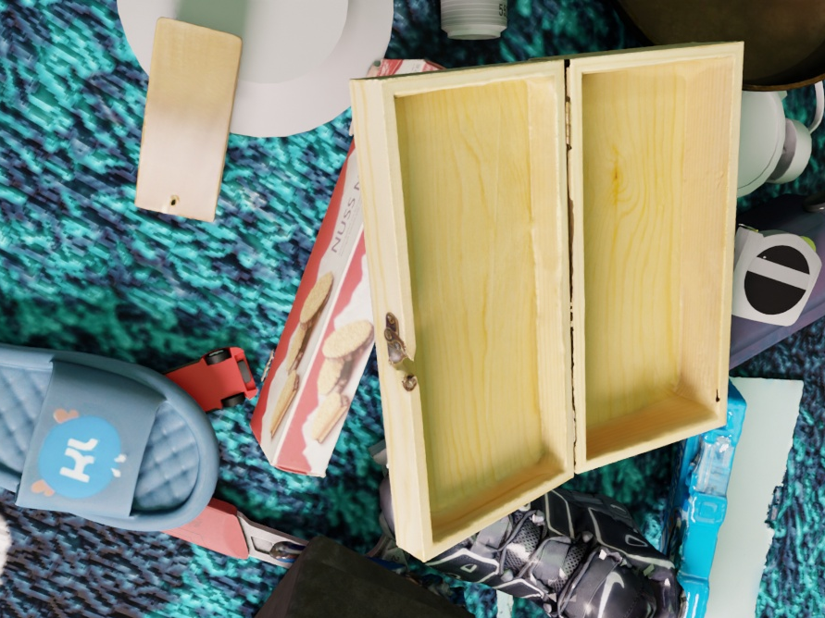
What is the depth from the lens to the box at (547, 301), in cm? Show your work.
Opposite edges: (433, 71), (433, 556)
Actual span across the view ≈ 27.8 cm
Span in the image = 556 − 71 = 485 px
Focal length ≈ 850 px
Distance = focal length × actual span ÷ span in the image = 850 × 27.8 ÷ 485 = 48.7 cm
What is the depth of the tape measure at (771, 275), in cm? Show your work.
Opposite edges: (776, 230), (776, 325)
Actual span across the view ≈ 6.5 cm
Span in the image = 325 − 230 = 95 px
Distance = focal length × actual span ÷ span in the image = 850 × 6.5 ÷ 95 = 58.2 cm
